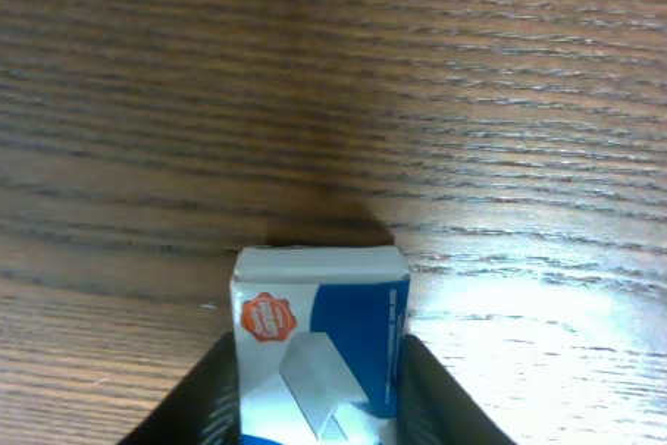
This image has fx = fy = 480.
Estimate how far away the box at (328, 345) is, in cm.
7.9
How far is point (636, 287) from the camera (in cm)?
9.3
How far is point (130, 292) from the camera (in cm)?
9.7
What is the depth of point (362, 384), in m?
0.079
